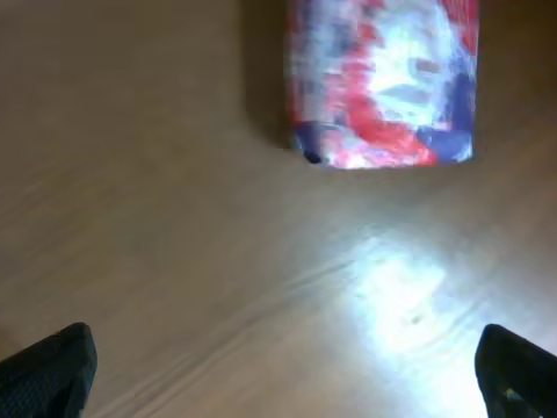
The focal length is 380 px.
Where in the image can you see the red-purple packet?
[382,81]

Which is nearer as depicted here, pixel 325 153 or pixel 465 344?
pixel 325 153

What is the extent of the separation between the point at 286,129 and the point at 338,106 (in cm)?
6.1

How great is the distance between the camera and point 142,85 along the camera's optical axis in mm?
252

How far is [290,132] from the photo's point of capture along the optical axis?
28.6 centimetres

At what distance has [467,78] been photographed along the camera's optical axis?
0.255 metres

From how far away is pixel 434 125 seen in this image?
0.826 feet

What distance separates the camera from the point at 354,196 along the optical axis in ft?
1.013

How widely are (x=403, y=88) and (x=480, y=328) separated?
26.2cm

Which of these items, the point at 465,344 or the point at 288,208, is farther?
the point at 465,344

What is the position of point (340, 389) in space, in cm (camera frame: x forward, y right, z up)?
(33.1, 5.5, -15.9)

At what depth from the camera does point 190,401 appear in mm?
292

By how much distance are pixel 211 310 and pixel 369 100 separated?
18.8cm

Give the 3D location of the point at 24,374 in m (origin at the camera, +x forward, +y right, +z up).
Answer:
(0.071, -0.048, -0.031)

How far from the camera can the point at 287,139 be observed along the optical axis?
286 millimetres

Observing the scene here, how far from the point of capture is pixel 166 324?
0.279 metres

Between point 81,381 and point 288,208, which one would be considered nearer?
point 81,381

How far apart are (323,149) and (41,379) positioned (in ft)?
0.632
